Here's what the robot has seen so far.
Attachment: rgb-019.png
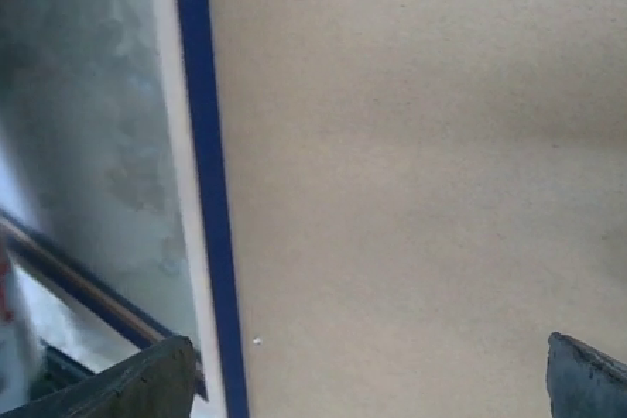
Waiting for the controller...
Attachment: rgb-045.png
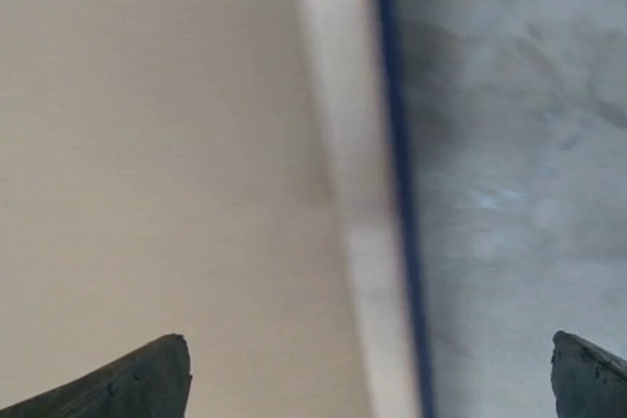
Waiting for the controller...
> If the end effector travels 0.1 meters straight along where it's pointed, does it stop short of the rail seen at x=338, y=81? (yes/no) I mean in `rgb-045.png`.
No
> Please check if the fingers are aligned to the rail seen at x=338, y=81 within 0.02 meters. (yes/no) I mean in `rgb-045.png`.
No
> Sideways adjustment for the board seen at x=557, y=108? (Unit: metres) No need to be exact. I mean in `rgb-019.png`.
0.05 meters to the right
